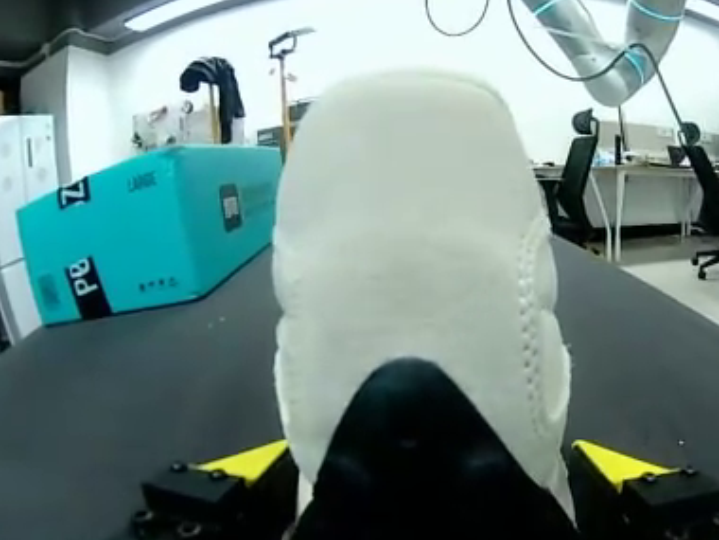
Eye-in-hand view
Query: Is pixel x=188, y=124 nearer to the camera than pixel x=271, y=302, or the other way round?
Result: pixel x=271, y=302
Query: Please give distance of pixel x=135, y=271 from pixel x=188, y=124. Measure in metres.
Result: 3.26 meters
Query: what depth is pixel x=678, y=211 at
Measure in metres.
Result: 2.92 meters
